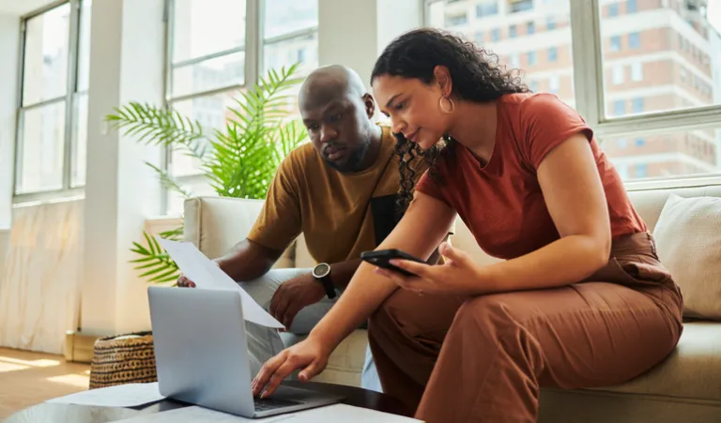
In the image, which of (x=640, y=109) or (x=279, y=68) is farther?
(x=279, y=68)

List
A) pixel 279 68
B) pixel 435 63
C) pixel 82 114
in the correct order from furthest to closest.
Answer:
pixel 82 114, pixel 279 68, pixel 435 63

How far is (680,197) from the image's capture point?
5.93 feet

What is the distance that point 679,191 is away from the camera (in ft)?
6.11

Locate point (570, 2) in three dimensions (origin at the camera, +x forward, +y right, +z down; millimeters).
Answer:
(2695, 835, -833)

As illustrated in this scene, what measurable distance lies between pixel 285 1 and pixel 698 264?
2862 millimetres

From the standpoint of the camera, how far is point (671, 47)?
8.16 feet

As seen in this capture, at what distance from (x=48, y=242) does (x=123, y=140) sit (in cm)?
105

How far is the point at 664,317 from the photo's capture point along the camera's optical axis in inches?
44.2

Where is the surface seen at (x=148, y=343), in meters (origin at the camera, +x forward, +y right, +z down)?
(2.53, -0.79, 0.49)

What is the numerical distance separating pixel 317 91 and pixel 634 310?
112 cm

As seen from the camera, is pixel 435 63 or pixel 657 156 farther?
pixel 657 156

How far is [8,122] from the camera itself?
5457mm

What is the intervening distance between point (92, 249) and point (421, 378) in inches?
132

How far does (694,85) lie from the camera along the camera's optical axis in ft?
7.99

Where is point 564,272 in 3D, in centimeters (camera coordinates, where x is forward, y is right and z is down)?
(103, 31, 9)

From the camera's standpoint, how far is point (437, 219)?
138 centimetres

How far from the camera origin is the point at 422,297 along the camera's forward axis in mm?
1330

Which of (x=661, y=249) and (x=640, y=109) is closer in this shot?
(x=661, y=249)

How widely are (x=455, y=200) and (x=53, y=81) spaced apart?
4750 millimetres

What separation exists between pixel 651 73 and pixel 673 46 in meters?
0.12

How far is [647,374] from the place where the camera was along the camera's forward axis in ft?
3.82

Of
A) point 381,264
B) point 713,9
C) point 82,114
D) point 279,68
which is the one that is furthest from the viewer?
point 82,114
